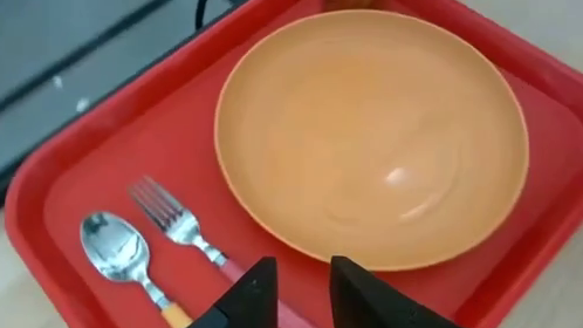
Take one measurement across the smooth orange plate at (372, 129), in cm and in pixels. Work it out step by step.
Actual size ≈ 24.9 cm
Opposite edges: (218, 110), (525, 168)
Size in the image = √((525 - 218)² + (168 - 110)²) = 312 px
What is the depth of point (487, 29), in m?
0.361
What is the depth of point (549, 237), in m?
0.287
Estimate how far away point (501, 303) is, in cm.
26.8
